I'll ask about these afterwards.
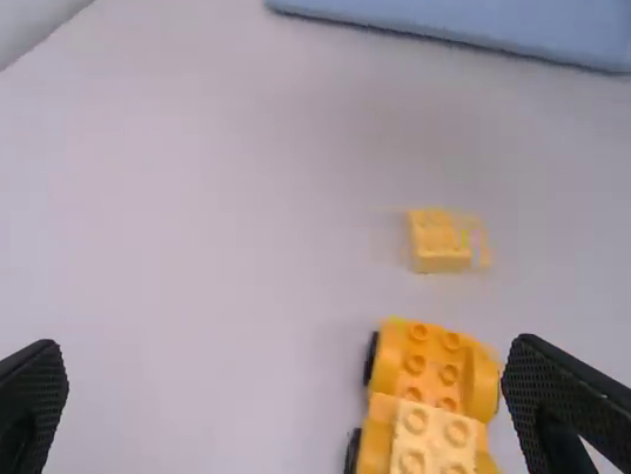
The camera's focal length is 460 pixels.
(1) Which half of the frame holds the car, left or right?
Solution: right
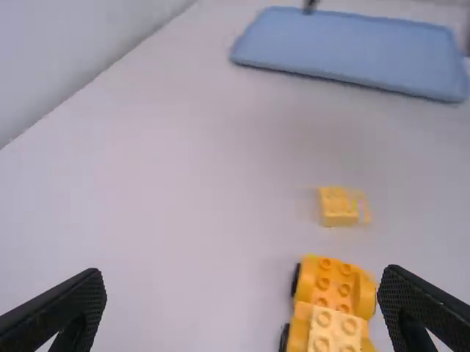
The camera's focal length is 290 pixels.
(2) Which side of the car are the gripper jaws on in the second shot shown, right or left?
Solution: left
